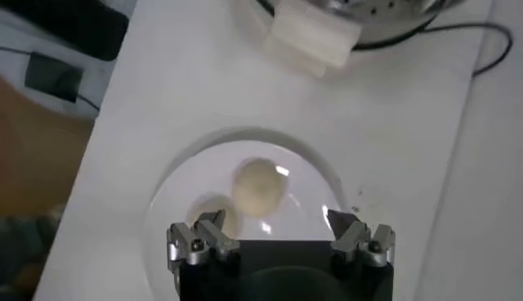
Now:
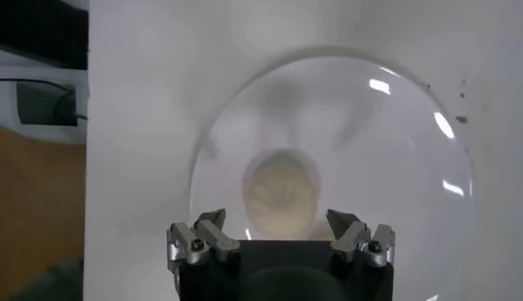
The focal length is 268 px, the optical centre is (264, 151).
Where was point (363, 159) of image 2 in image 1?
[282, 219]
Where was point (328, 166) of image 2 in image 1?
[255, 216]
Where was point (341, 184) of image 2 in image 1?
[261, 232]
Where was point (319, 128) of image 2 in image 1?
[256, 187]
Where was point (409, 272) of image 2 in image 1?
out of view
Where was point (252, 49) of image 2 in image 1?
[225, 116]
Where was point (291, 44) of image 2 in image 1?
[254, 120]
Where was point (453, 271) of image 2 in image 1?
out of view
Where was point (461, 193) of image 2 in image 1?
hidden
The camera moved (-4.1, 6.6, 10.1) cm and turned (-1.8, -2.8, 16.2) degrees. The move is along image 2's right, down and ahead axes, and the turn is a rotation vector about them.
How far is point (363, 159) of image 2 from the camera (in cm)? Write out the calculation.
Match in image 1: (282, 219)
Lens distortion: small
Corrected for the turn = (282, 219) rotated by (1.8, 2.8, -16.2) degrees = (312, 201)
Disparity in x = 312 - 363 = -51 px
Pixels from centre = 312 - 264 = 48 px
Depth = (focal length * move right - pixels from centre * move ahead) / disparity = (268 * (-4.1) - 48 * 10.1) / (-51) = (-1098.8 - 484.8) / (-51) = -1583.6 / (-51) = 31.1 cm
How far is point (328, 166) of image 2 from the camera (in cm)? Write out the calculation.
Match in image 1: (255, 216)
Lens distortion: small
Corrected for the turn = (255, 216) rotated by (1.8, 2.8, -16.2) degrees = (285, 205)
Disparity in x = 285 - 328 = -43 px
Pixels from centre = 285 - 264 = 21 px
Depth = (focal length * move right - pixels from centre * move ahead) / disparity = (268 * (-4.1) - 21 * 10.1) / (-43) = (-1098.8 - 212.1) / (-43) = -1310.9 / (-43) = 30.5 cm
